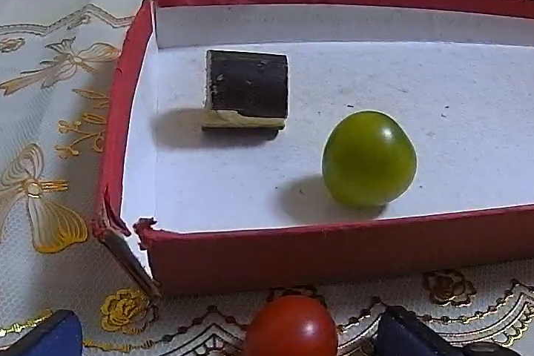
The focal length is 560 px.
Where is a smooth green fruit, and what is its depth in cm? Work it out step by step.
Pixel: (369, 157)
Edge pixels: (369, 110), (369, 206)
Size in pixels = 206 - 110 = 96 px
Physical size: about 3.4 cm
Depth = focal length * physical size / size in pixels = 560 * 3.4 / 96 = 19.8 cm
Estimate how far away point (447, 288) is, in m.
0.177
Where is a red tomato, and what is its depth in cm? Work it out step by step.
Pixel: (291, 341)
Edge pixels: (244, 345), (337, 345)
Size in pixels = 337 - 244 = 93 px
Physical size: about 2.5 cm
Depth = focal length * physical size / size in pixels = 560 * 2.5 / 93 = 15.1 cm
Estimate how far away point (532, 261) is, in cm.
18.5
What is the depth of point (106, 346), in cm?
16.0
